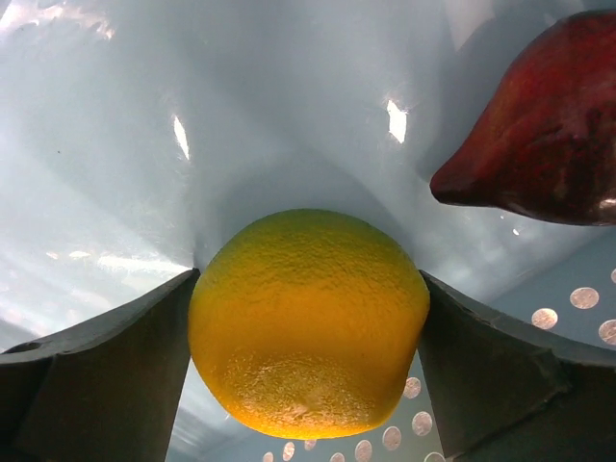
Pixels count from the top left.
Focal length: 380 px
Tapping the orange fruit at (x=309, y=312) on its right side as the camera sees it: will that move the orange fruit at (x=309, y=312) away from the red fruit at (x=535, y=158)?
yes
Suppose the red fruit at (x=535, y=158) gets carried past the orange fruit at (x=309, y=312) to its far side. Would it go right or left across the image?
left
With y measured upward from the image's bottom edge, is the y of the red fruit at (x=535, y=158) greater than the y of the orange fruit at (x=309, y=312)?
yes
